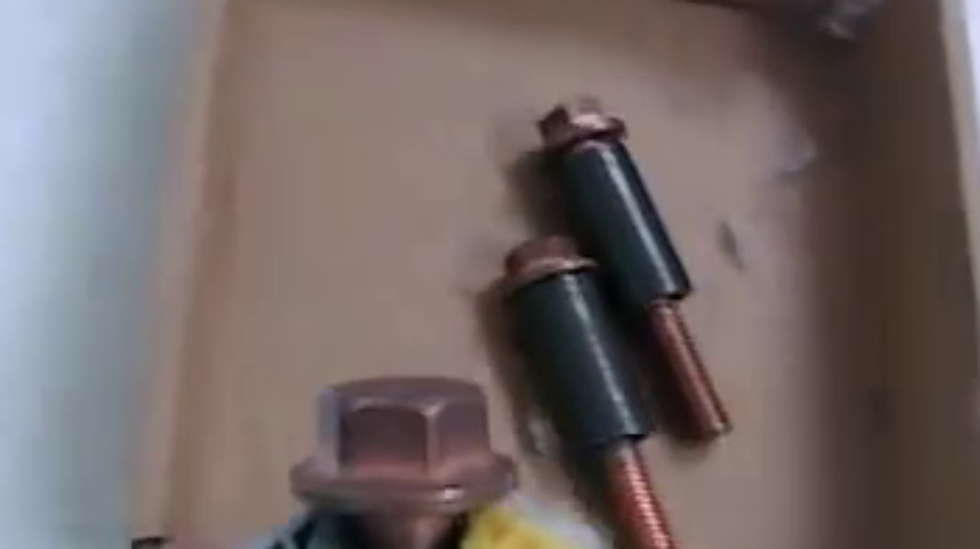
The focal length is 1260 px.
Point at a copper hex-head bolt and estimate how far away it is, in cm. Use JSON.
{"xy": [623, 231], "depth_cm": 27.7}
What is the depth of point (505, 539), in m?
0.121
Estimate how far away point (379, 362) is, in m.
0.268
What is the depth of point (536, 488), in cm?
26.4
